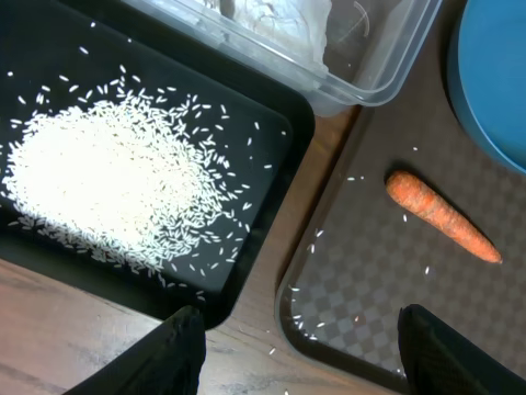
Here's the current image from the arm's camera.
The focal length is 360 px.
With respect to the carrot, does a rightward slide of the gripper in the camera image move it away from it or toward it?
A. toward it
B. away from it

A. toward it

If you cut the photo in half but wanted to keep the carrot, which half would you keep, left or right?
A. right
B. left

A. right

